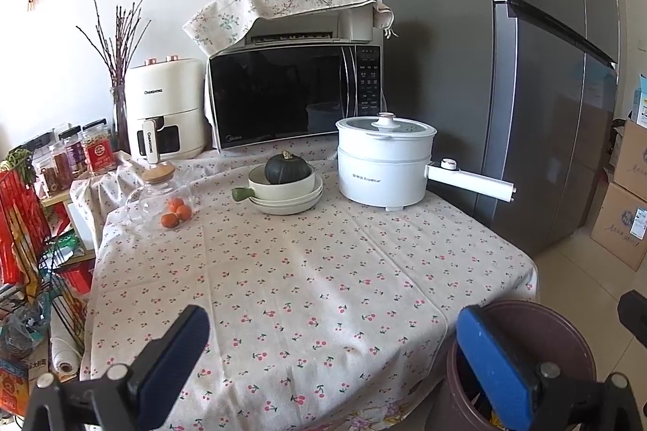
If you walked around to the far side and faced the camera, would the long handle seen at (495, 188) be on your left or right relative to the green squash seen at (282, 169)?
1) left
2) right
1)
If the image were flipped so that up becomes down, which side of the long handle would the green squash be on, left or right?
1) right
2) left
2)
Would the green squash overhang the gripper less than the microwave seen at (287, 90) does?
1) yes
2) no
1)
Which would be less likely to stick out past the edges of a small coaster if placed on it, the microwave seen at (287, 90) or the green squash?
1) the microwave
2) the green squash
2)
